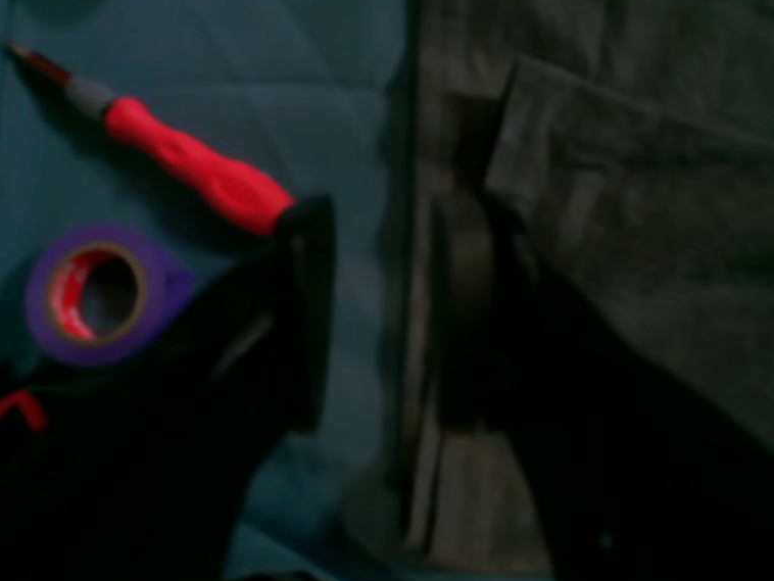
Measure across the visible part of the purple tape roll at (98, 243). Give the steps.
Real size: about 5.1 cm
Opposite edges: (43, 351), (153, 241)
Size in pixels = sqrt((153 - 43)^2 + (351 - 241)^2) = 156 px
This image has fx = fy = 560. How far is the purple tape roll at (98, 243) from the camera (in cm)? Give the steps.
Depth = focal length * real size / size in pixels = 560 * 5.1 / 156 = 18.3 cm
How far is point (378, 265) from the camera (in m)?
0.199
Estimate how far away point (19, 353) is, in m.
0.208
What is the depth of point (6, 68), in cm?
22.4
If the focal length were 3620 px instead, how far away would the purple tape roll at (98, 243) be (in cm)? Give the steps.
Depth = focal length * real size / size in pixels = 3620 * 5.1 / 156 = 118.3 cm
